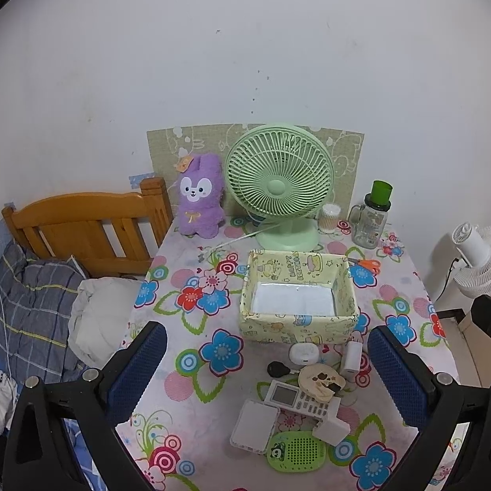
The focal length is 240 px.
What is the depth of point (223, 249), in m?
0.632
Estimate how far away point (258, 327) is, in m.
0.392
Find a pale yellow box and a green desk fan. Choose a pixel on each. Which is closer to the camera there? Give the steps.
Pale yellow box: at (329, 271), depth ~ 49.7 cm
Green desk fan: at (279, 169), depth ~ 41.8 cm
Comparison: 41.8 < 49.7
Closer to the camera: green desk fan
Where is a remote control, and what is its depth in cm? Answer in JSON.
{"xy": [283, 395], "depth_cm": 34.6}
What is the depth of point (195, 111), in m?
0.531
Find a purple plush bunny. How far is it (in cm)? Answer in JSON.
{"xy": [200, 214], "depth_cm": 61.9}
